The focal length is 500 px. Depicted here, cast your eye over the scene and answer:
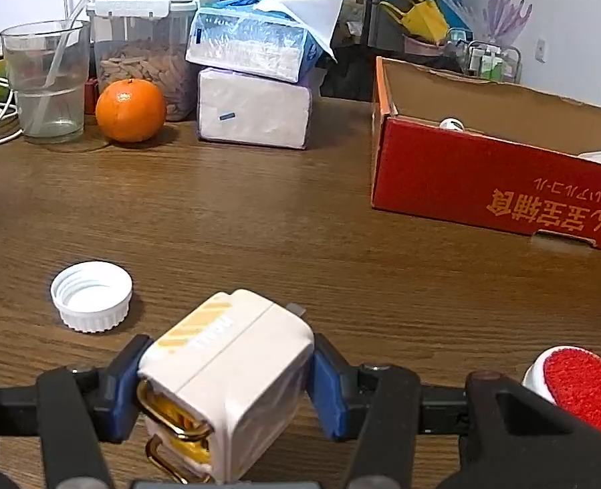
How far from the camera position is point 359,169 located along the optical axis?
1.384 ft

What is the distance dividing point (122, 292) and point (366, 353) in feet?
0.401

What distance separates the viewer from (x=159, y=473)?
16.7 cm

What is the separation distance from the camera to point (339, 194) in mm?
379

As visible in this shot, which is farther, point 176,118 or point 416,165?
point 176,118

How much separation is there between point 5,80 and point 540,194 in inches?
21.24

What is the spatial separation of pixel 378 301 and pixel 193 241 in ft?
0.385

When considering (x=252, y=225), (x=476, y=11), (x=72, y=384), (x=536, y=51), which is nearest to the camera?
(x=72, y=384)

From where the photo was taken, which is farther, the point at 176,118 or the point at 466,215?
the point at 176,118

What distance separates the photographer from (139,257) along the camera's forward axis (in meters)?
0.283

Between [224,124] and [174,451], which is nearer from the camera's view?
[174,451]

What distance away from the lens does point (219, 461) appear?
11.2 centimetres

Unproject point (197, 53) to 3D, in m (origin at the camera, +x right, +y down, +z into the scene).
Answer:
(-0.086, -0.165, 0.405)

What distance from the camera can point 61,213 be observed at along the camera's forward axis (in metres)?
0.313

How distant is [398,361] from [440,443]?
51mm

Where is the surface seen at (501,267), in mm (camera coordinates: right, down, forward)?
(136, 16, 318)

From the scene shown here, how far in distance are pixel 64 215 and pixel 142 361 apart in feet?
0.767

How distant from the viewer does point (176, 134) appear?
453 millimetres

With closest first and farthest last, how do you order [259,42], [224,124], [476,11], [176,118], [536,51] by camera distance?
[259,42]
[224,124]
[176,118]
[536,51]
[476,11]

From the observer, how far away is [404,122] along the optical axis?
12.73 inches

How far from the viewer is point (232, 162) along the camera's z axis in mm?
408

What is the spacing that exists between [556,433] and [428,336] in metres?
0.176

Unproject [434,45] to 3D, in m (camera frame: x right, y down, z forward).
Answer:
(0.712, -1.001, 2.370)
